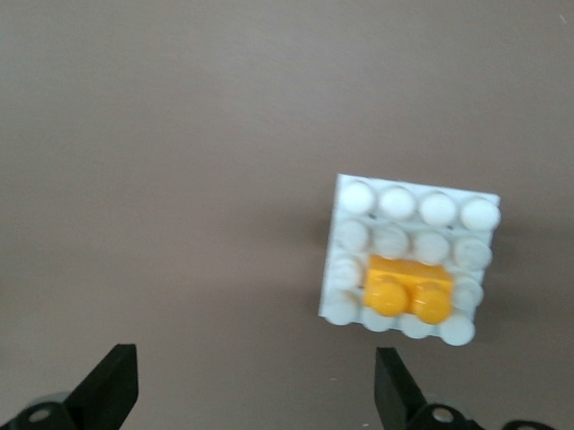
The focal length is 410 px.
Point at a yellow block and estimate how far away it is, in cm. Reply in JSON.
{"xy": [410, 286], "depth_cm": 29.8}
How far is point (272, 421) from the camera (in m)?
0.388
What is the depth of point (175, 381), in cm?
39.7
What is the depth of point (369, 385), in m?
0.367
